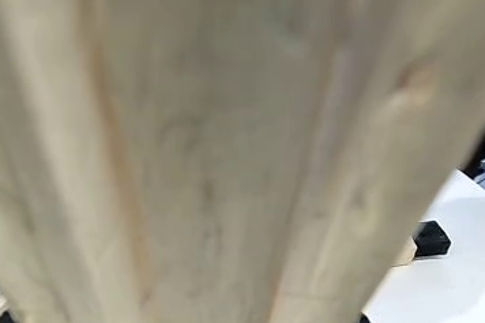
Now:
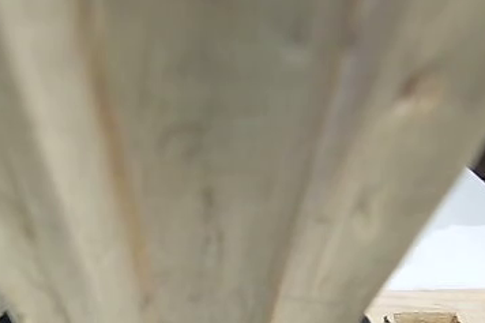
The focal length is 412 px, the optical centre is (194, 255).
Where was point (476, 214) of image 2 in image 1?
out of view
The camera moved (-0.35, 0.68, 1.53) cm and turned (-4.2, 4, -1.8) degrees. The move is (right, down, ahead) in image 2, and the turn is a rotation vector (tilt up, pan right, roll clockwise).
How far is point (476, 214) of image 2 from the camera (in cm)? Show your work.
Same point in image 1: out of view, so can't triangulate
Estimated depth ~ 36.6 cm
